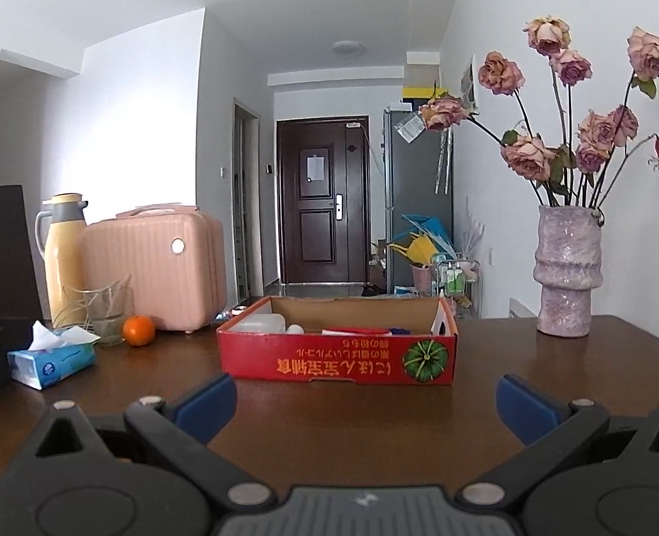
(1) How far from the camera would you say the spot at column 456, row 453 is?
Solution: 34.2 cm
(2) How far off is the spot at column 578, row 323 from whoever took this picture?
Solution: 61.8 cm
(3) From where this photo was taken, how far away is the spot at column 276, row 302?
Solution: 75.4 cm
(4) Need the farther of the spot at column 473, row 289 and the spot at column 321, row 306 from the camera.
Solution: The spot at column 473, row 289
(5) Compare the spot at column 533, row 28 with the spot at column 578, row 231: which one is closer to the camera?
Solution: The spot at column 533, row 28
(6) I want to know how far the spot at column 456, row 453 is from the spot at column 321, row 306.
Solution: 43.3 cm
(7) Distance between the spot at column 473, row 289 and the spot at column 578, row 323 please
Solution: 168.3 cm
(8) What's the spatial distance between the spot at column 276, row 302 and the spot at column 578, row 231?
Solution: 56.5 cm
